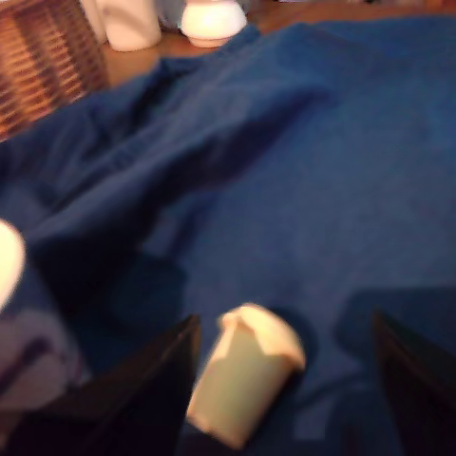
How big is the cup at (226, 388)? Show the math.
Real size ~ 4.8 cm
Edges: (196, 427), (281, 319)
Size in the image = sqrt((281 - 196)**2 + (427 - 319)**2) = 137 px
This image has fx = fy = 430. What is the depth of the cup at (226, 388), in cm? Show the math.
Distance from the camera = focal length * real size / size in the image = 430 * 4.8 / 137 = 15.1 cm
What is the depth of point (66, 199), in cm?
23.4
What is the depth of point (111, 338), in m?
0.200
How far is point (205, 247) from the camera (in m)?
0.236
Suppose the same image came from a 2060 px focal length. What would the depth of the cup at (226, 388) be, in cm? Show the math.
Distance from the camera = focal length * real size / size in the image = 2060 * 4.8 / 137 = 72.2 cm
